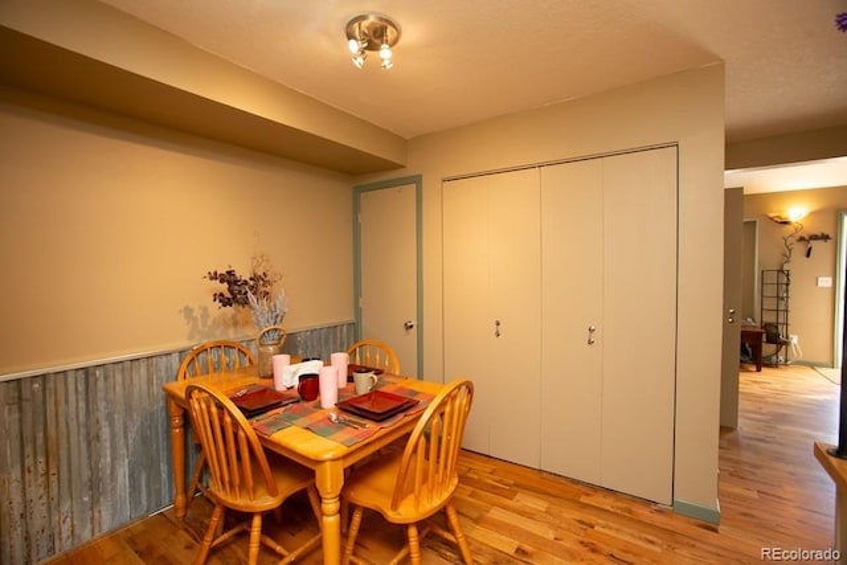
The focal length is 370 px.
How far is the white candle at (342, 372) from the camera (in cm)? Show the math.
Edge pixels: (339, 351), (340, 389)
Actual size ~ 19.5 cm
Size in the image = sqrt((340 - 339)**2 + (389 - 351)**2) = 38 px
Distance from the camera = focal length * actual size / size in the image = 370 * 19.5 / 38 = 189.9 cm
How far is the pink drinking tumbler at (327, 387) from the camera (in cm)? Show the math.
Edge pixels: (328, 365), (329, 409)
Actual size ~ 19.9 cm
Size in the image = sqrt((329 - 328)**2 + (409 - 365)**2) = 44 px
Distance from the camera = focal length * actual size / size in the image = 370 * 19.9 / 44 = 167.3 cm
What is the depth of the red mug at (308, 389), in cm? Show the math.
Edge pixels: (308, 373), (308, 401)
Actual size ~ 13.4 cm
Size in the image = 401 - 373 = 28 px
Distance from the camera = focal length * actual size / size in the image = 370 * 13.4 / 28 = 177.1 cm
